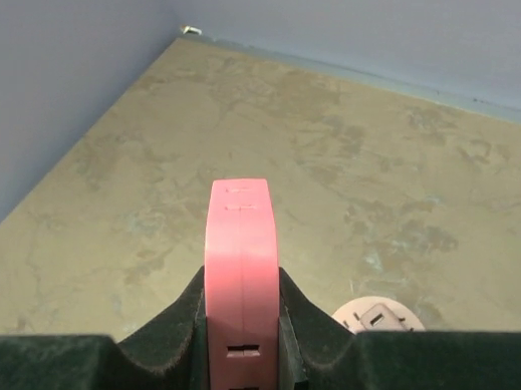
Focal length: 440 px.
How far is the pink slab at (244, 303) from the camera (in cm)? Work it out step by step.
Actual span ≈ 1.6 cm
Opposite edges: (205, 303), (279, 303)
Span in the image = 279 − 205 = 74 px
Distance = focal length × actual span / span in the image = 440 × 1.6 / 74 = 9.5 cm
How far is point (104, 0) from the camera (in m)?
0.725
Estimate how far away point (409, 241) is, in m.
0.481
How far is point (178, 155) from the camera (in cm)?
65.5
